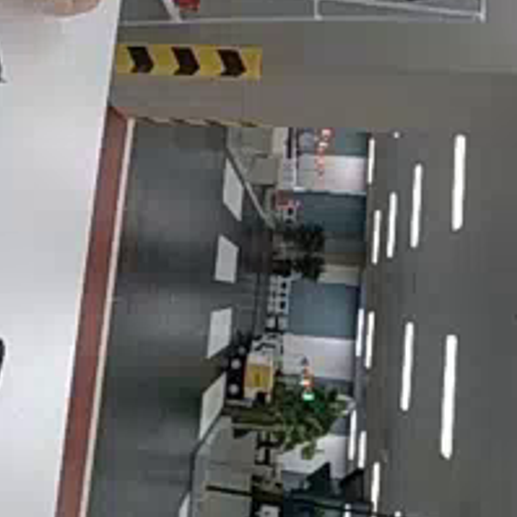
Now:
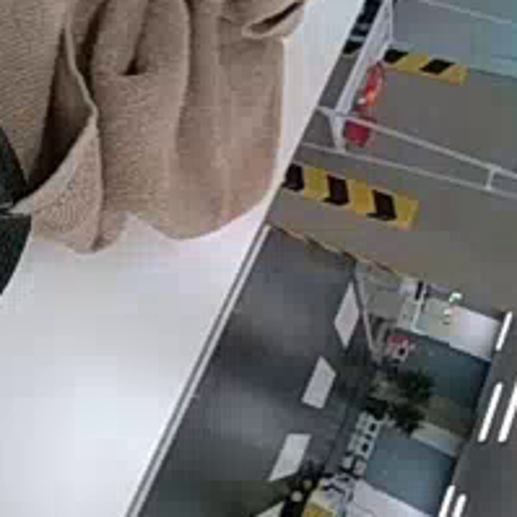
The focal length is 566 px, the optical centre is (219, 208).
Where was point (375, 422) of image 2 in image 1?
[285, 280]
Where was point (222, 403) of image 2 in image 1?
[142, 307]
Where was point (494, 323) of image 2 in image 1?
[361, 161]
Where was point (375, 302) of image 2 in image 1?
[254, 172]
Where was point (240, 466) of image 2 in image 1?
[177, 355]
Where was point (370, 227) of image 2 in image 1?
[225, 87]
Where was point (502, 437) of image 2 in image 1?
[390, 254]
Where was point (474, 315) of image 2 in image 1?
[343, 159]
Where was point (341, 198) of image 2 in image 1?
[191, 66]
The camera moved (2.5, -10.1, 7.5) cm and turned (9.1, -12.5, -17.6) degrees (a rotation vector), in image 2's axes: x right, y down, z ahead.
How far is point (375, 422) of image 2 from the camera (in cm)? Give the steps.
Same point in image 1: (285, 280)
Lens distortion: small
Without the rotation = (285, 280) rotated by (-9.1, 12.5, 17.6) degrees = (377, 417)
Parallax in y = 417 - 422 = -5 px, too small to triangulate
Depth ≈ 1341.9 cm
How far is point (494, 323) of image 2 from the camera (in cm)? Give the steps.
Same point in image 1: (361, 161)
Lens distortion: small
Without the rotation = (361, 161) rotated by (-9.1, 12.5, 17.6) degrees = (496, 319)
Parallax in y = 319 - 323 = -4 px, too small to triangulate
Depth ≈ 1266.5 cm
